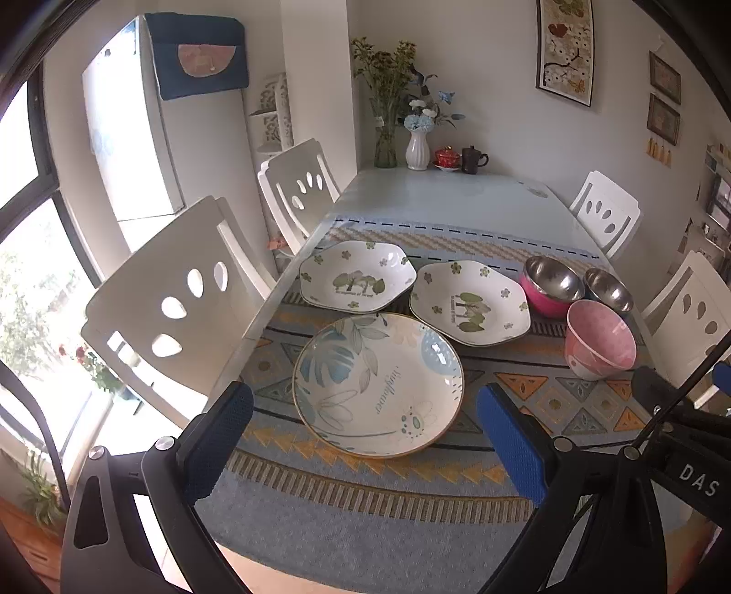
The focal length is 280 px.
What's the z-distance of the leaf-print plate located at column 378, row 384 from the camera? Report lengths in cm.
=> Close to 33 cm.
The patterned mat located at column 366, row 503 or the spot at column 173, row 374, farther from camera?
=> The farther one is the spot at column 173, row 374.
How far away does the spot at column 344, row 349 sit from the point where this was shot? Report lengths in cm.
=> The depth is 37 cm.
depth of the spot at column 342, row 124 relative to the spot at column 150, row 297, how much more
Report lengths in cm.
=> The spot at column 342, row 124 sits 50 cm further back.
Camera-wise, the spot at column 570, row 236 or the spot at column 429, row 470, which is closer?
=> I'd say the spot at column 429, row 470.
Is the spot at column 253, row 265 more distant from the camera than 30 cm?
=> yes
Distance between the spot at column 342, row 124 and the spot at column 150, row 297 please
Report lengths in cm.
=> Around 84 cm, point to point.
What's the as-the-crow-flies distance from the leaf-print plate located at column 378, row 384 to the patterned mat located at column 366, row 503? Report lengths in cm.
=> The distance is about 14 cm.
